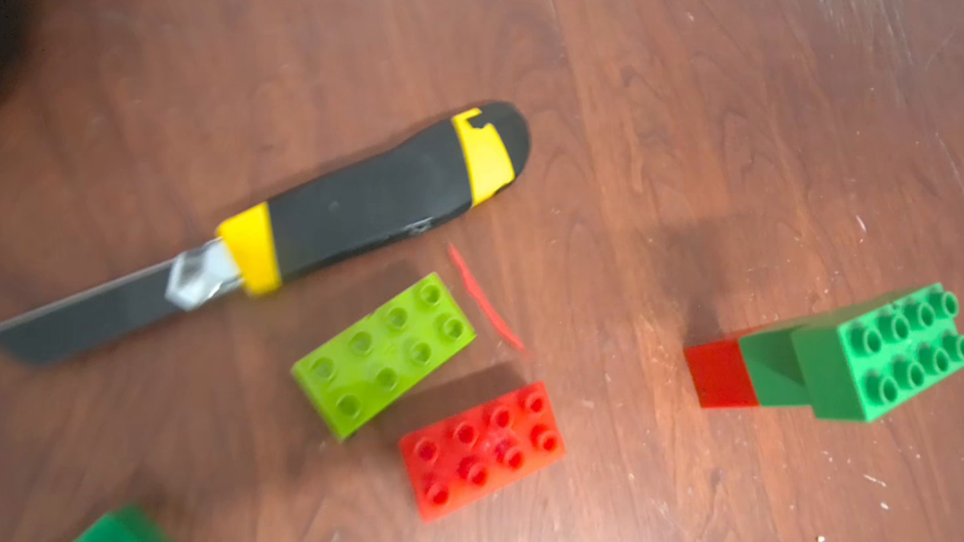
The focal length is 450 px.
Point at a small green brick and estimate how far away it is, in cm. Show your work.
Position in the image: (397, 344)
Edges: (361, 319), (408, 389)
Apparent size = sqrt((408 - 361)^2 + (389 - 319)^2) = 84 px
Physical size: about 3.1 cm
Depth = focal length * physical size / apparent size = 450 * 3.1 / 84 = 16.6 cm
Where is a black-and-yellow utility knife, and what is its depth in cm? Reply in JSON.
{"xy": [415, 186], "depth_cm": 19.4}
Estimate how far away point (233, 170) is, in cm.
18.7
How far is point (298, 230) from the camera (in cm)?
17.7
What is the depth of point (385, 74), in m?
0.217
